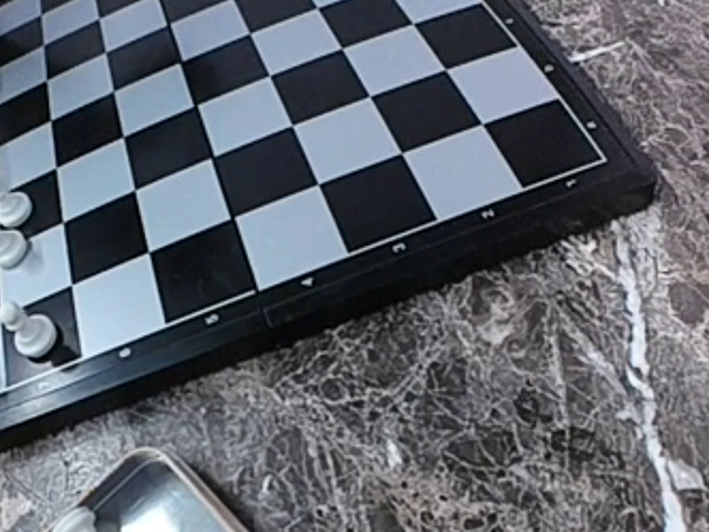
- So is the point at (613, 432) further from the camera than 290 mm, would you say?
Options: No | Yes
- No
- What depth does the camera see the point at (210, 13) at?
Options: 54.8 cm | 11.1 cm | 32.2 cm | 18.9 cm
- 32.2 cm
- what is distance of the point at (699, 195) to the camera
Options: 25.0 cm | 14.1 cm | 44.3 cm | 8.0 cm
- 25.0 cm
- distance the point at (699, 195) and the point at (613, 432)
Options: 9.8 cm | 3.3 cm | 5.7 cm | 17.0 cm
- 9.8 cm
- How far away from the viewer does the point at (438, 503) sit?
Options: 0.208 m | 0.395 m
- 0.208 m
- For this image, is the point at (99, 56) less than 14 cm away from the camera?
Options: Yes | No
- No
